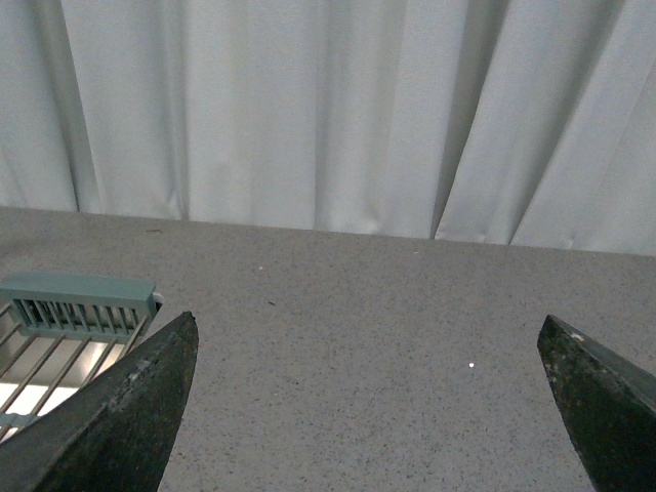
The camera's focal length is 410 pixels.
camera depth of the point at column 585, row 287: 23.2 inches
camera depth of the point at column 298, row 388: 16.3 inches
camera depth of the point at column 62, row 142: 24.5 inches
